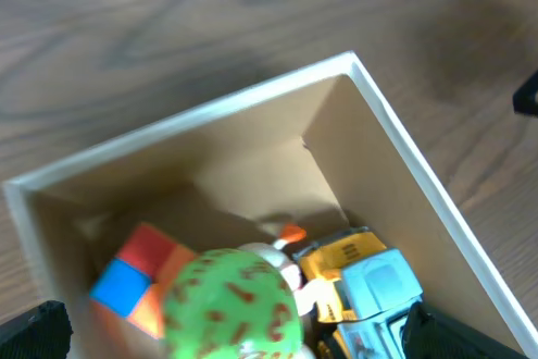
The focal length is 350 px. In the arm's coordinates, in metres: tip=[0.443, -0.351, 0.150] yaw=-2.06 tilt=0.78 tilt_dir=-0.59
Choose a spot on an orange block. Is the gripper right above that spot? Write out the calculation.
Orange block: at (145, 317)
Going straight down, the gripper lands at: (216, 319)
Gap right in the picture: about -0.034 m
Gap up in the picture: about 0.000 m
Picture right, in the arm's axes = (cos(yaw), sin(yaw)) = (cos(-2.06), sin(-2.06)) = (-0.470, -0.883)
Picture up, in the arm's axes = (-sin(yaw), cos(yaw)) = (0.883, -0.470)
Move = gap right * picture right + gap up * picture up = -0.034 * (-0.470, -0.883) + 0.000 * (0.883, -0.470) = (0.016, 0.030) m
Target = tip + move = (0.443, -0.351) + (0.016, 0.030) = (0.459, -0.321) m
Length of the move = sqrt(0.016^2 + 0.030^2) = 0.034 m
Lined up (within 0.02 m)? 0.034 >= 0.02, so no
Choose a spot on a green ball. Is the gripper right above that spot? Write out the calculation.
Green ball: at (234, 330)
Going straight down, the gripper lands at: (216, 319)
Gap right in the picture: about 0.007 m
Gap up in the picture: about -0.004 m
Picture right, in the arm's axes = (cos(yaw), sin(yaw)) = (cos(-2.06), sin(-2.06)) = (-0.470, -0.883)
Picture up, in the arm's axes = (-sin(yaw), cos(yaw)) = (0.883, -0.470)
Move = gap right * picture right + gap up * picture up = 0.007 * (-0.470, -0.883) + (-0.004) * (0.883, -0.470) = (-0.007, -0.004) m
Target = tip + move = (0.443, -0.351) + (-0.007, -0.004) = (0.436, -0.355) m
Length of the move = sqrt((-0.007)^2 + (-0.004)^2) = 0.008 m
Lined up (within 0.02 m)? 0.008 < 0.02, so yes
